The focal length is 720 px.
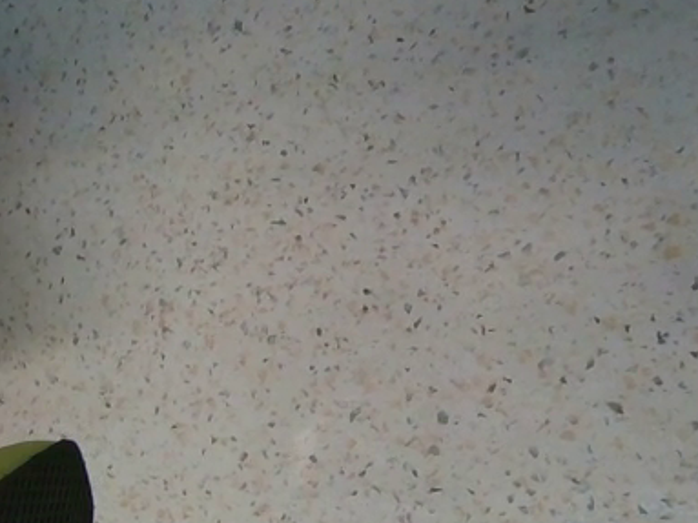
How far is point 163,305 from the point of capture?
258 mm

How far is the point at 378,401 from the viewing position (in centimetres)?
22.3

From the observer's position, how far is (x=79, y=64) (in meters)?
0.273

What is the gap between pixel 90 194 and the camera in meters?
0.272

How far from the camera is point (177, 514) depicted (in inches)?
10.17

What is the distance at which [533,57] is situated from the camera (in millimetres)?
197

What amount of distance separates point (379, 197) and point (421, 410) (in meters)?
0.066

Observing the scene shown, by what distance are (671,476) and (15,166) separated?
25.6cm

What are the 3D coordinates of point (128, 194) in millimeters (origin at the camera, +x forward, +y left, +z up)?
(264, 79, 25)

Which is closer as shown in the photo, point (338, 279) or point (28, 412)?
point (338, 279)

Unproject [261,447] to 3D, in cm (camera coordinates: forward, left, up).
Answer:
(24.2, 2.8, -6.1)

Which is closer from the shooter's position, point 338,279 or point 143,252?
point 338,279

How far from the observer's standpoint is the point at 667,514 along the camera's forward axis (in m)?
0.186

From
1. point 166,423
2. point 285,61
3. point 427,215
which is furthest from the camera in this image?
point 166,423

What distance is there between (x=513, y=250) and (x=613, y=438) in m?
0.058

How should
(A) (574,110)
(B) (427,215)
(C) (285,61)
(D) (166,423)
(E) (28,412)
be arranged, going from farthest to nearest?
(E) (28,412), (D) (166,423), (C) (285,61), (B) (427,215), (A) (574,110)

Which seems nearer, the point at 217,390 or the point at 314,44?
the point at 314,44

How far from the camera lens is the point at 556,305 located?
0.197 metres

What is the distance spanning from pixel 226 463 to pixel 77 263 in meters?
0.094

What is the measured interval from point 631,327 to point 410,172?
7.8 cm

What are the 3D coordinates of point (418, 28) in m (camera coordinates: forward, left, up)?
(0.213, -0.021, 0.071)

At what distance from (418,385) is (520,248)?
2.04 inches

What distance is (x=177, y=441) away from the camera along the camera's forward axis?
0.257 m
